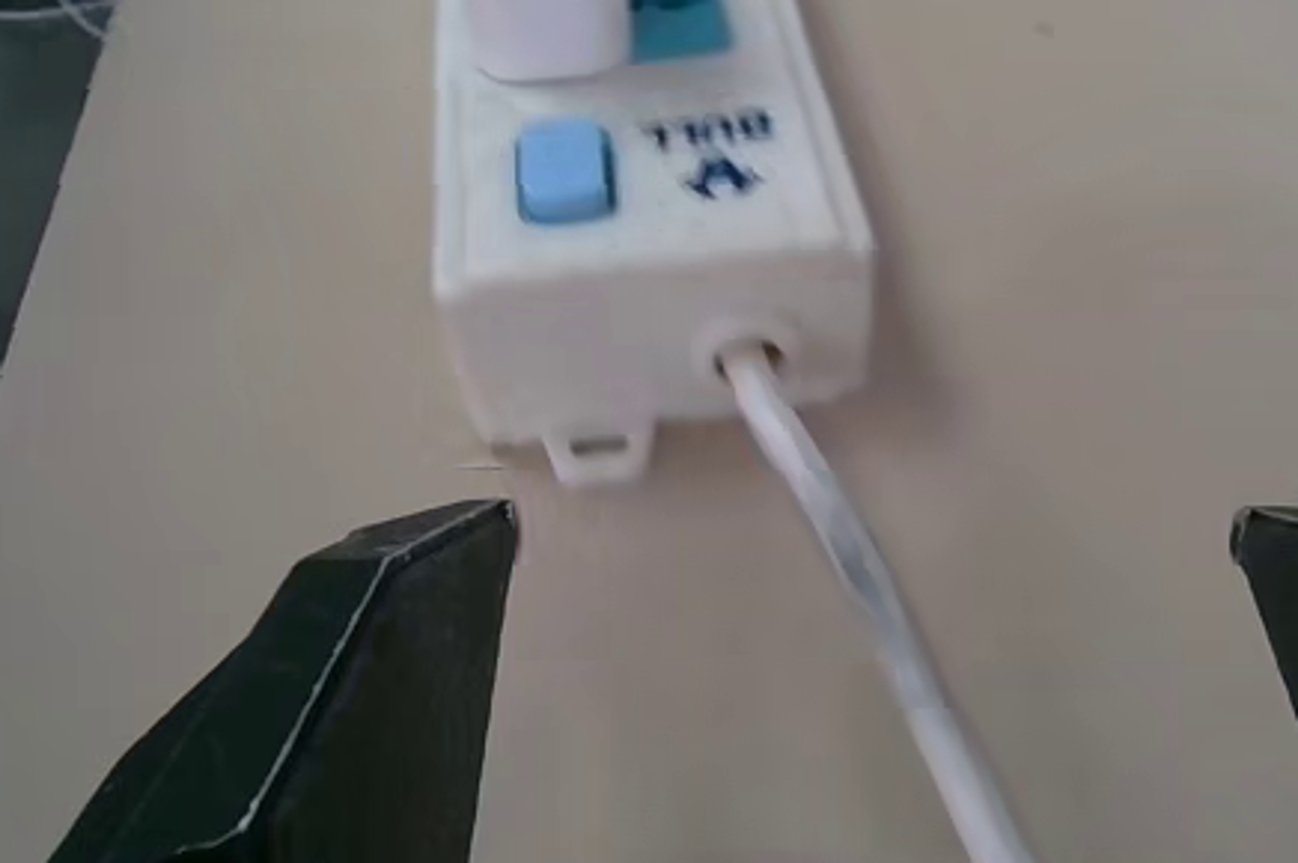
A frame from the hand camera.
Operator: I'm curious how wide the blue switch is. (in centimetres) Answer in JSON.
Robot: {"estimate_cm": 1.4}
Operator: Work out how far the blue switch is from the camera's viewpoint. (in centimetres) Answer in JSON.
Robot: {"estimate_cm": 16.4}
